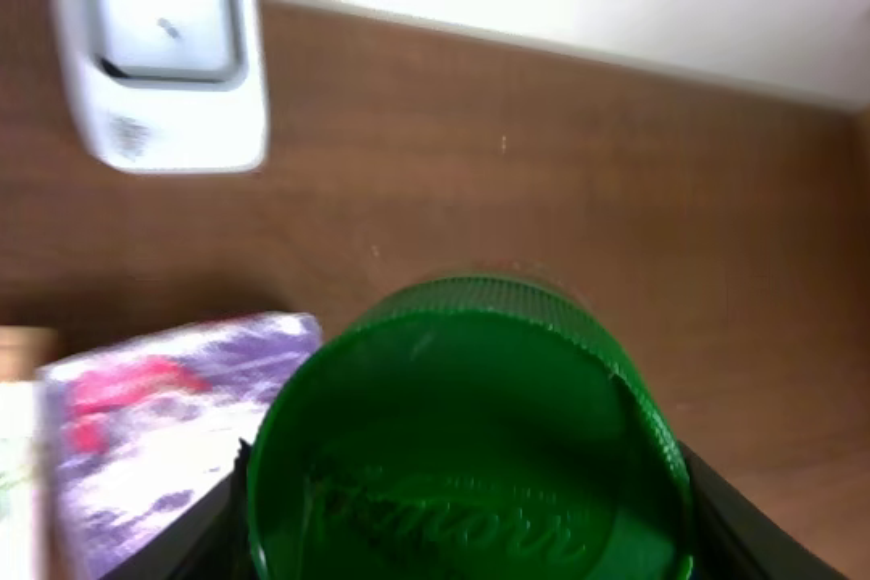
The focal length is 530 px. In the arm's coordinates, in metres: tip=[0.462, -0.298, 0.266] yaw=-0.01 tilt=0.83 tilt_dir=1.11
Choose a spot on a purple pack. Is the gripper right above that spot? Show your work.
Purple pack: at (160, 397)
Where the gripper would land: (467, 476)
Gap right in the picture ≈ -0.068 m
Gap up in the picture ≈ 0.022 m
Picture right, in the arm's axes = (cos(yaw), sin(yaw)) = (cos(-0.01), sin(-0.01)) = (1.000, -0.010)
Picture up, in the arm's axes = (-sin(yaw), cos(yaw)) = (0.010, 1.000)
Move = gap right × picture right + gap up × picture up = -0.068 × (1.000, -0.010) + 0.022 × (0.010, 1.000) = (-0.068, 0.023) m
Goal = tip + move = (0.462, -0.298) + (-0.068, 0.023) = (0.394, -0.275) m
Length of the move = √((-0.068)² + 0.023²) = 0.072 m
Lined up (within 0.02 m)? 0.072 ≥ 0.02, so no
